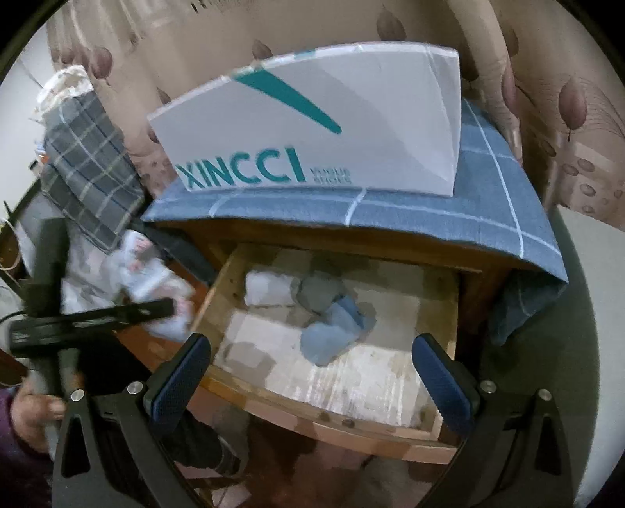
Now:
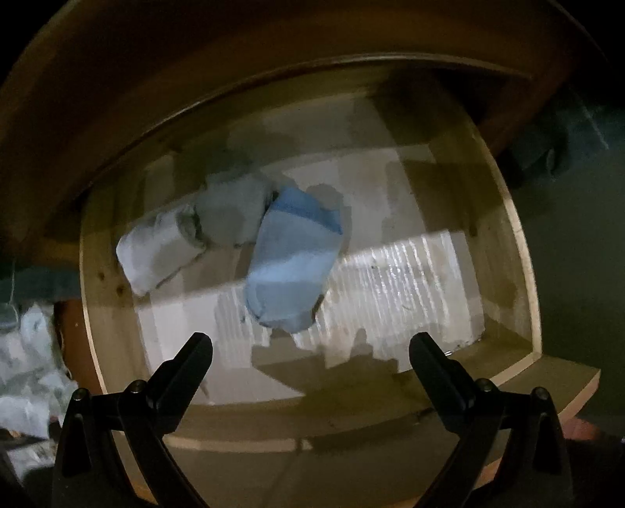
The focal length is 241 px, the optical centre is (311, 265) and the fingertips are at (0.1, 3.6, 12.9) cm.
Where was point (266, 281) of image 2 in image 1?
[313, 331]
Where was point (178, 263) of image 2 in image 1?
[278, 302]
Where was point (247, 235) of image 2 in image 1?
[319, 308]
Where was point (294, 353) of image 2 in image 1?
[308, 376]
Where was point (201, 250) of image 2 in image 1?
[294, 303]
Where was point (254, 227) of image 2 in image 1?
[324, 307]
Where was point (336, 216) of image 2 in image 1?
[364, 320]
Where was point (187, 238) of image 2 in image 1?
[291, 293]
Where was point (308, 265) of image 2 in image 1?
[337, 334]
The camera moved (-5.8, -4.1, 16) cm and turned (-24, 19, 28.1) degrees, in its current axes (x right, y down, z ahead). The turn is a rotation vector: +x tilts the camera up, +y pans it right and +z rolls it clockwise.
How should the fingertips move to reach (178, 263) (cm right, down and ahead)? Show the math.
In image 1: (278, 302)
Lens distortion: large, but it has little effect on this depth
With the camera's turn undone = (278, 302) rotated by (24, -19, -28.1) degrees = (189, 235)
Shift in y = 235 - 263 = -28 px
Pixels from centre = 235 - 265 = -30 px
Depth = (focal length * move down - pixels from centre * move ahead) / shift = (241 * (-4.1) - (-30) * 16) / (-28) = (-988.1 - (-480)) / (-28) = -508.1 / (-28) = 18.1 cm
Right of the camera ~ -11.2 cm
Down from the camera ~ -0.2 cm
Offset = (right, down, depth) - fingertips = (-11.2, -0.2, 18.1) - (0.1, 3.6, 12.9) = (-11.3, -3.8, 5.2) cm
Would the fingertips close on that exact spot? no
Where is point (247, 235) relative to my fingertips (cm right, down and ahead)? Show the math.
In image 1: (319, 308)
Lens distortion: small
With the camera's turn undone = (319, 308) rotated by (24, -19, -28.1) degrees = (234, 220)
Shift in y = 220 - 235 = -15 px
Pixels from centre = 220 - 265 = -45 px
Depth = (focal length * move down - pixels from centre * move ahead) / shift = (241 * (-4.1) - (-45) * 16) / (-15) = (-988.1 - (-720)) / (-15) = -268.1 / (-15) = 17.9 cm
Right of the camera ~ -4.9 cm
Down from the camera ~ -2.4 cm
Offset = (right, down, depth) - fingertips = (-4.9, -2.4, 17.9) - (0.1, 3.6, 12.9) = (-5.0, -6.0, 5.0) cm
Would the fingertips close on that exact spot? no
